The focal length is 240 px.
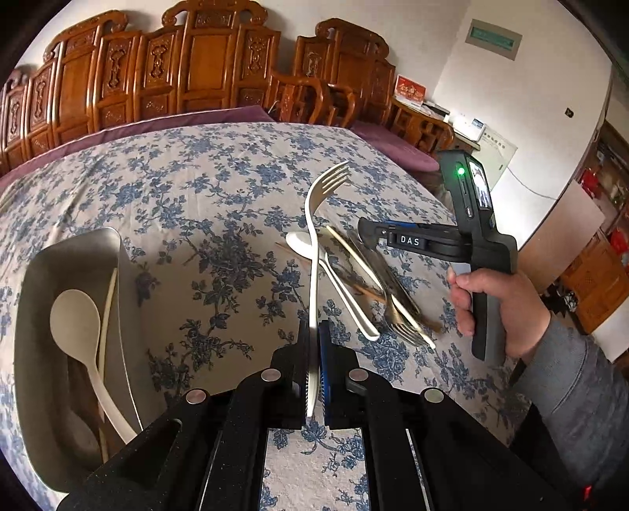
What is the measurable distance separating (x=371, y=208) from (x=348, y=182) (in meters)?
0.073

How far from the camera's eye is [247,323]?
19.5cm

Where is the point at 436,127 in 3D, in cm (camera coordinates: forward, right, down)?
(106.4, 68.6, -78.3)

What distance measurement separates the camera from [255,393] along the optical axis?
69 millimetres

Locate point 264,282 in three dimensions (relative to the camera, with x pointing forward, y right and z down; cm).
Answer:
(22.6, -4.7, 1.4)

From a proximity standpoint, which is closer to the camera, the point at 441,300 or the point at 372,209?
the point at 441,300

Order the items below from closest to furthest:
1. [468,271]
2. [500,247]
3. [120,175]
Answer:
[500,247] → [468,271] → [120,175]

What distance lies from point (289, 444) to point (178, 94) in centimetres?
126.4

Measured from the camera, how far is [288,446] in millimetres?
137

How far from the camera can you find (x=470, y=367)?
0.214 m

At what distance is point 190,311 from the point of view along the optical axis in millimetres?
187

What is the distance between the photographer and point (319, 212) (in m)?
0.322

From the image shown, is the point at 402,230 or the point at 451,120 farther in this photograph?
the point at 451,120

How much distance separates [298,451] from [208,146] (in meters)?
0.483

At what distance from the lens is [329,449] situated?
5.57 inches

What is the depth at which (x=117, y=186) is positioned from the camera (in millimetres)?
264

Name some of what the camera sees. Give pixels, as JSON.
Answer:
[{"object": "white fork", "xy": [315, 251]}, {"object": "pale chopstick", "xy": [105, 315]}, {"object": "grey tray", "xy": [43, 315]}, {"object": "white spoon", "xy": [75, 318]}]

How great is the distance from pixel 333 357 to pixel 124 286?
0.515 feet
